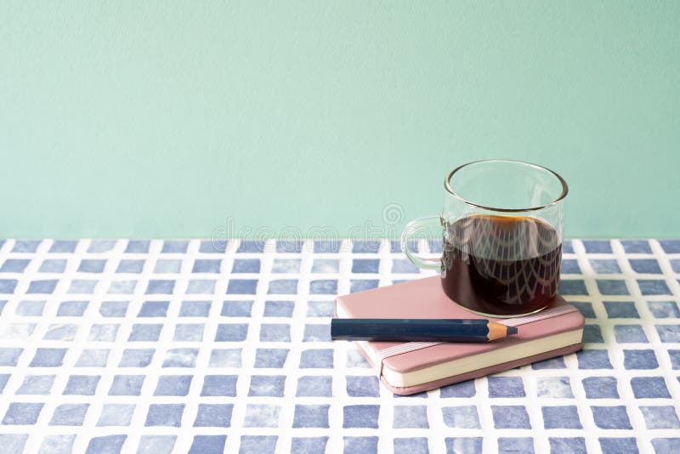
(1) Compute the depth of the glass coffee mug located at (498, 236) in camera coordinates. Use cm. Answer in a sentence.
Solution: Along the camera's viewing axis, the glass coffee mug located at (498, 236) is 74.2 cm out.
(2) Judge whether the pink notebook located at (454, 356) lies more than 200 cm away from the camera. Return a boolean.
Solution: False
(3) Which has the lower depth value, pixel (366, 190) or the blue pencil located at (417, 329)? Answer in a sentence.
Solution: From the camera's viewpoint, the closer of pixel (366, 190) and the blue pencil located at (417, 329) is the blue pencil located at (417, 329).
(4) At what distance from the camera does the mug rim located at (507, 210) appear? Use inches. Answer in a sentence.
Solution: The distance between the lens and the mug rim located at (507, 210) is 28.4 in.
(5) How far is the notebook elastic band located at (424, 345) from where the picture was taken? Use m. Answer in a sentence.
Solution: The estimated depth of the notebook elastic band located at (424, 345) from the camera is 0.734 m.
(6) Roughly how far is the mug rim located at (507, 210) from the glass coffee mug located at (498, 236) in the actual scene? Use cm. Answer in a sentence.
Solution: A straight line from the mug rim located at (507, 210) to the glass coffee mug located at (498, 236) would be 2.6 cm long.
